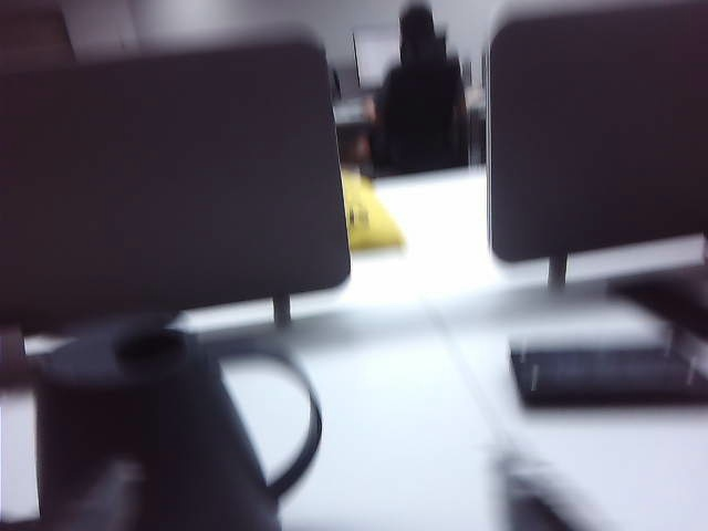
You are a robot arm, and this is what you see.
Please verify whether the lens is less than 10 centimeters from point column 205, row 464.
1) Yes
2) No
2
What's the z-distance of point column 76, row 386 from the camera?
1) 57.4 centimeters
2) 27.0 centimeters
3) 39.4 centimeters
2
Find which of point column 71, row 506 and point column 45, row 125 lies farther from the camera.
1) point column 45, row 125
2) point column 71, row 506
1
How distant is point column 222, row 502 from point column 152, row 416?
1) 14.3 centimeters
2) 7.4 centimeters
2
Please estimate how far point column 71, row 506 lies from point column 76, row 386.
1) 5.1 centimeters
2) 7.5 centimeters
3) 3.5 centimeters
2
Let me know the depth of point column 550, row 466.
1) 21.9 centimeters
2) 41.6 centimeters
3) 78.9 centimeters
2
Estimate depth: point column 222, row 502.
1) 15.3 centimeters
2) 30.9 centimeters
2
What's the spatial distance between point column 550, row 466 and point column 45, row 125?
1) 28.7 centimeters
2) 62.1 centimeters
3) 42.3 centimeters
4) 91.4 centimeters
2
